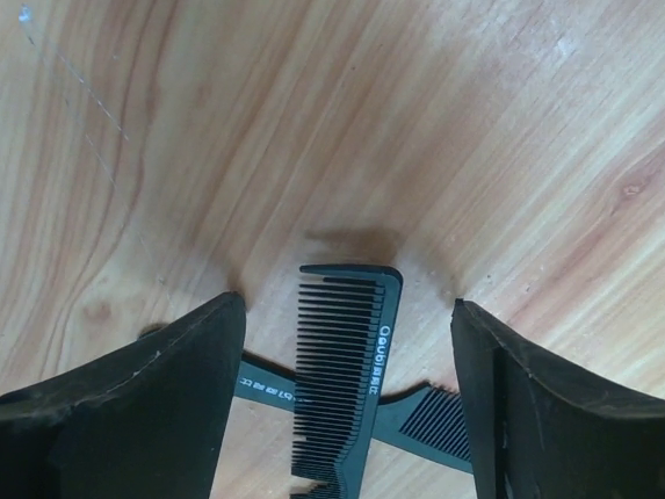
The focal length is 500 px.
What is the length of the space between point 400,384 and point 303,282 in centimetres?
5.4

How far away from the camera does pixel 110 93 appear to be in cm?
12.1

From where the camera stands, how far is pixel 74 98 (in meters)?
0.122

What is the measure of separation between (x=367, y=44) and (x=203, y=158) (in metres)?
0.050

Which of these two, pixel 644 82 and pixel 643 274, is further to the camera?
pixel 643 274

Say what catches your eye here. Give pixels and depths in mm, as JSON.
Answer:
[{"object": "crossed black combs", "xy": [344, 364], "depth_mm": 163}]

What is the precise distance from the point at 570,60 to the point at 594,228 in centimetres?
4.9

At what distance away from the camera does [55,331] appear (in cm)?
16.1

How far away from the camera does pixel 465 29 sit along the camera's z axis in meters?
0.111

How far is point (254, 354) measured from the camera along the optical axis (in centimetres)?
16.4

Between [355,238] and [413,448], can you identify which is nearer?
[355,238]

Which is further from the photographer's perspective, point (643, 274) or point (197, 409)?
point (643, 274)

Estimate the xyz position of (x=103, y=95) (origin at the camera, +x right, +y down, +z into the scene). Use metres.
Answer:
(-0.054, -0.037, 0.122)

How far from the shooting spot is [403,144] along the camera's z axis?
0.126 metres

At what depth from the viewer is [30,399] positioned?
7.6cm

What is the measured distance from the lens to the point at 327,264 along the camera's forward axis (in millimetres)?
145

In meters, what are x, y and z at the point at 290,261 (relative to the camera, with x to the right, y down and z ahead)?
(-0.012, 0.003, 0.145)

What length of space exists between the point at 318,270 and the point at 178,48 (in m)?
0.068
